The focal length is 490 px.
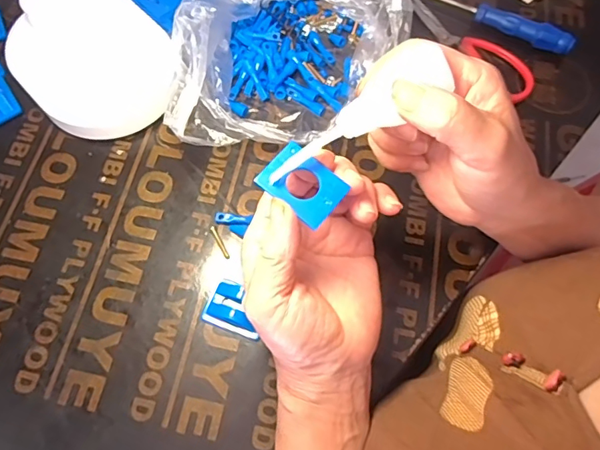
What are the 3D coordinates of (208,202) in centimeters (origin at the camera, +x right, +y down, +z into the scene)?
(-7.3, -1.9, 38.9)

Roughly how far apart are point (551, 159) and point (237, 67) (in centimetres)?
27.4

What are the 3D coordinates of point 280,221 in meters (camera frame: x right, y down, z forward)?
(-0.010, -0.002, 0.247)

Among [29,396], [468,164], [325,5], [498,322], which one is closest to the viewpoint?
[468,164]

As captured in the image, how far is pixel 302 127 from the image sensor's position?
1.334 feet

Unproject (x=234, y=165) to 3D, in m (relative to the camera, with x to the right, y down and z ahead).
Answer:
(-0.054, -0.050, 0.399)

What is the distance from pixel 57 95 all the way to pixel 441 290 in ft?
1.11

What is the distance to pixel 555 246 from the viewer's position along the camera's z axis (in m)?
0.33

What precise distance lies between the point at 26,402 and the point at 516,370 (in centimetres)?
30.5

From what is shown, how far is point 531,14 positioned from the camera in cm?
45.4

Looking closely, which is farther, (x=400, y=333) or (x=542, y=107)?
(x=542, y=107)

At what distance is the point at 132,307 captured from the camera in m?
0.36

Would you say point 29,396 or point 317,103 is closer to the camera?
point 29,396

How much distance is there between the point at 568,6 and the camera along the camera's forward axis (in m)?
0.46

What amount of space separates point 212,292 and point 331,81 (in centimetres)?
20.7

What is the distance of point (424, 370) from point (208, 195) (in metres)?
0.21

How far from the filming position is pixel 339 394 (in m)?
0.28

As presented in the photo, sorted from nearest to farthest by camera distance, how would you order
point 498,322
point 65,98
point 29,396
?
point 498,322 → point 29,396 → point 65,98

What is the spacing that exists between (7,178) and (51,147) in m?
0.04

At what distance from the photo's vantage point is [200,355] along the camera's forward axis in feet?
1.15

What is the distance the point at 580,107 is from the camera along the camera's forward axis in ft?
1.38

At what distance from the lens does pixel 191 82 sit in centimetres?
35.6
